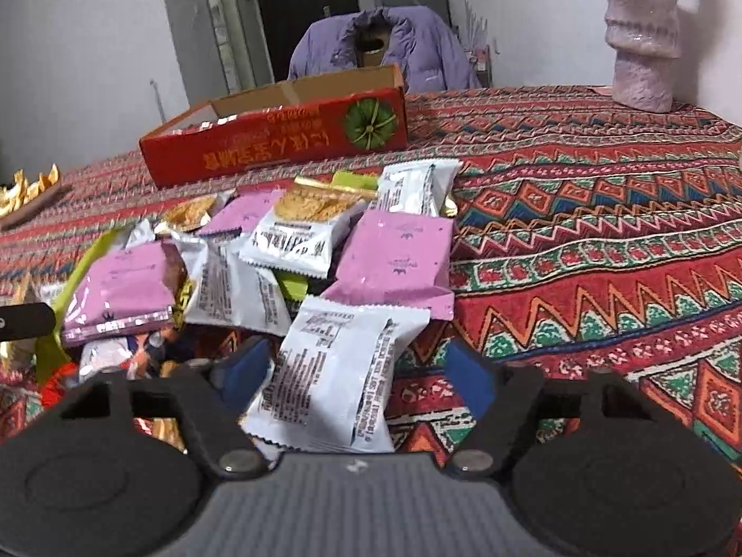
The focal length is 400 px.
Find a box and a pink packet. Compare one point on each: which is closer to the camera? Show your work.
Box: pixel (352, 111), depth ~ 40.2 cm
Pink packet: pixel (393, 261), depth ~ 21.6 cm
Compare the depths: 21.6 < 40.2
Closer: pink packet
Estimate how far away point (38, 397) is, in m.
0.18
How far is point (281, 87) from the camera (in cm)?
60.7
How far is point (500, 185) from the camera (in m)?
0.32
